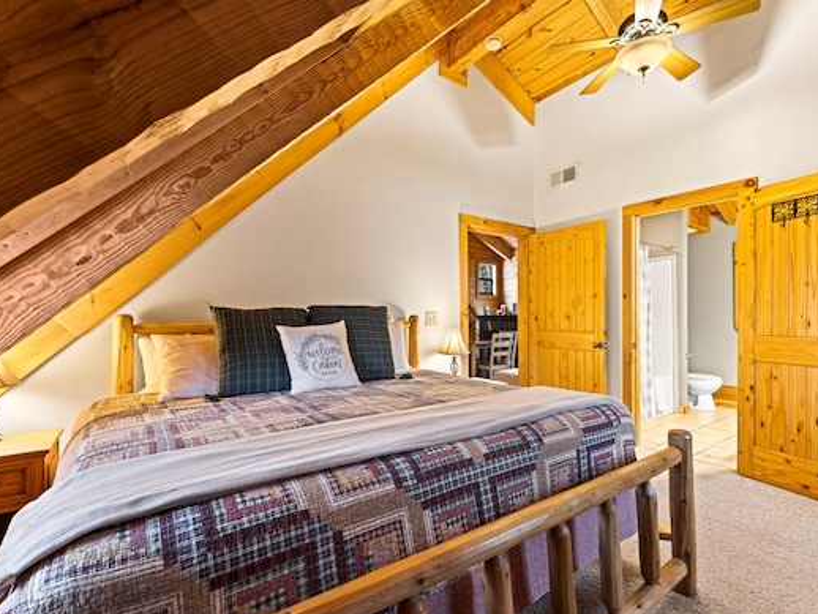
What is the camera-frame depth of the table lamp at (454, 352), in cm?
357.8
